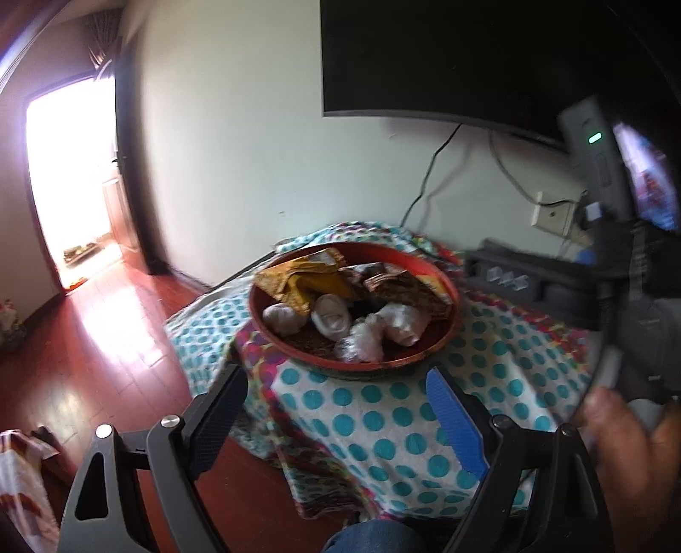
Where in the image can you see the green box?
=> This image doesn't seem to have a green box in it.
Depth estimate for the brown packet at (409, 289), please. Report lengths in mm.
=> 318 mm.
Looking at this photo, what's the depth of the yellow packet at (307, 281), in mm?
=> 349 mm.
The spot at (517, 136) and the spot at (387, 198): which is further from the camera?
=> The spot at (387, 198).
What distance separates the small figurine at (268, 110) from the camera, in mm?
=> I'd need a view that shows the small figurine, and this one doesn't.
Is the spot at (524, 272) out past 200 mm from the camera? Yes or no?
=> No.
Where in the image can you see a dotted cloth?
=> (383, 426)
